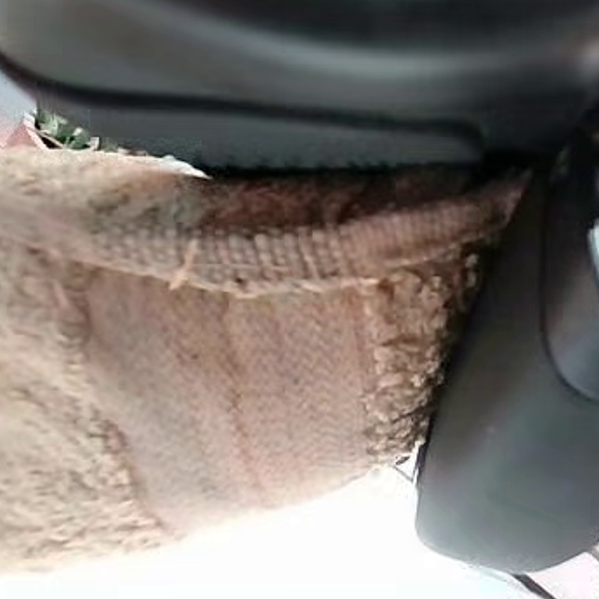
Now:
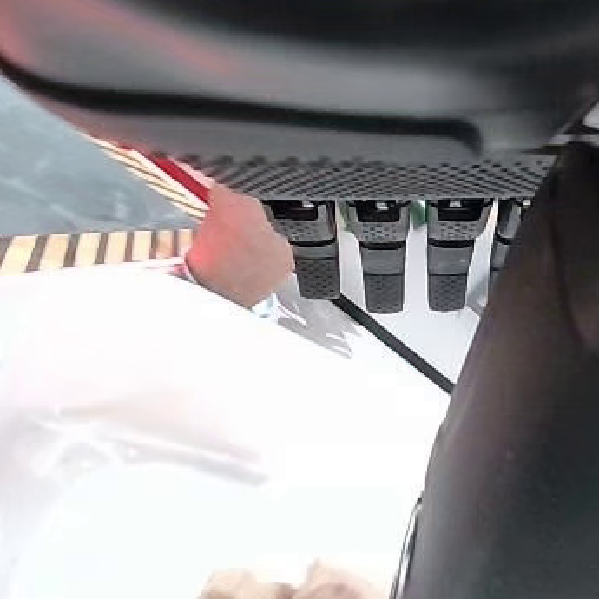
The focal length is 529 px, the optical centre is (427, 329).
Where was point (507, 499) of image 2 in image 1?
on the gripper
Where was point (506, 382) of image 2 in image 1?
on the gripper
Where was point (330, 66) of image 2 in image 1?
on the gripper
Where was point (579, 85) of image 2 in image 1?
on the gripper
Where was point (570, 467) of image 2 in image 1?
on the gripper
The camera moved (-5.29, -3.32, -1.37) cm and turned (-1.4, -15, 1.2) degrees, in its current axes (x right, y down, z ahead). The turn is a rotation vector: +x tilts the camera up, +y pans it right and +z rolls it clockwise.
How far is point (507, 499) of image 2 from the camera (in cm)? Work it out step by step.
Same point in image 1: it moves with the camera, so can't triangulate
Depth ≈ 7.2 cm
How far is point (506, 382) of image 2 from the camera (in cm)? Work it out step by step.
Same point in image 1: it moves with the camera, so can't triangulate
Depth ≈ 6.7 cm
